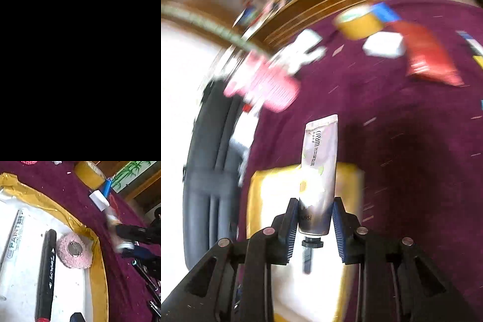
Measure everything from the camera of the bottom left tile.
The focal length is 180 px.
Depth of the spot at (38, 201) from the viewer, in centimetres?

About 25.3 centimetres.

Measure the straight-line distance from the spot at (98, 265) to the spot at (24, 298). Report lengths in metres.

About 0.130 metres.

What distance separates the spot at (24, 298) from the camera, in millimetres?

About 184 millimetres.

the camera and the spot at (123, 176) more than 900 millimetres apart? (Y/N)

Y.

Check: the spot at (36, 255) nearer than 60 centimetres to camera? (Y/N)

Y.

